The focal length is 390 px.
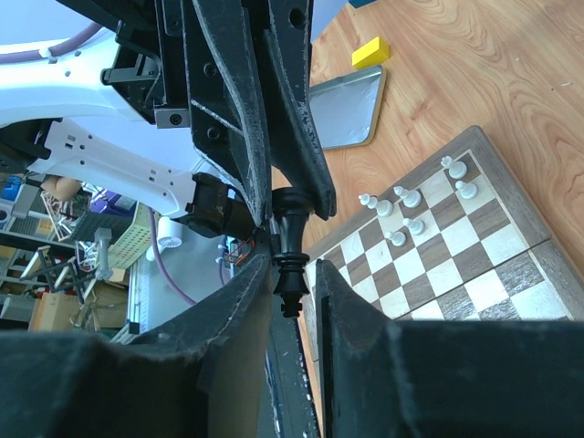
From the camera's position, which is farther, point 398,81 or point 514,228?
point 398,81

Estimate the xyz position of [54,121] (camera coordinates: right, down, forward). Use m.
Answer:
(-0.270, -0.111, 0.454)

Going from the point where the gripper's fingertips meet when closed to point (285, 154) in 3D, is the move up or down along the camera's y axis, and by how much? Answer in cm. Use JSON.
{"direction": "up", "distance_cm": 4.2}

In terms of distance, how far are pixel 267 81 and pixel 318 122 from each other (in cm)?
49.4

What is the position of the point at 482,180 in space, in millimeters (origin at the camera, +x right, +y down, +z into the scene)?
(183, -37, 367)

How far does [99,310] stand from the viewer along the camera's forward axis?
2.89m

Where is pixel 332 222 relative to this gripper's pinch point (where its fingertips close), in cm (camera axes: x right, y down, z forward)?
(5.7, -1.3, 39.8)

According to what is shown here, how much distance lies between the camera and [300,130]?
147 mm

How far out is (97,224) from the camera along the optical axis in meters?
1.05

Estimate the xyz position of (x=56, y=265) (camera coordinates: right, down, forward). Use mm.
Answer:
(-1958, 391, 3322)

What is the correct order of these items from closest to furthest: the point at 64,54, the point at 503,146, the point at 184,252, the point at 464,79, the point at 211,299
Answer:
1. the point at 211,299
2. the point at 64,54
3. the point at 503,146
4. the point at 464,79
5. the point at 184,252

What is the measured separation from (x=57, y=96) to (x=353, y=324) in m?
0.34

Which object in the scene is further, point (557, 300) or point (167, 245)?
point (167, 245)

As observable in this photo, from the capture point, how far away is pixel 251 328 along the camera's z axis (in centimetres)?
9.4

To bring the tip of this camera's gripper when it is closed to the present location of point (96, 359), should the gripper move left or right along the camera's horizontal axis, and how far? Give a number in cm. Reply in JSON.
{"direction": "left", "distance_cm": 1.7}

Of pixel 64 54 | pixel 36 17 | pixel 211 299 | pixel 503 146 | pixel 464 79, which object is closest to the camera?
pixel 211 299

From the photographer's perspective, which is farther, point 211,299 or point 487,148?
point 487,148

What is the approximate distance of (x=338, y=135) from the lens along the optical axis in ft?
1.92

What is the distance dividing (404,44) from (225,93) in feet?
1.48

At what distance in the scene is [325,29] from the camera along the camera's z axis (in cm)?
71.0

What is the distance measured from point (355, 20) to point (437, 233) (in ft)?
1.43

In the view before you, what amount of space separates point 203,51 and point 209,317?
12.7 cm

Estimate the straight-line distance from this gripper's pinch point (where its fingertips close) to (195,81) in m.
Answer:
0.09

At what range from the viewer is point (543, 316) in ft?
0.97

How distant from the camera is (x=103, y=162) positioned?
495 millimetres

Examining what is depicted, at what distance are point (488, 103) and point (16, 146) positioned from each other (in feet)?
1.65

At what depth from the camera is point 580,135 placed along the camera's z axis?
334 millimetres
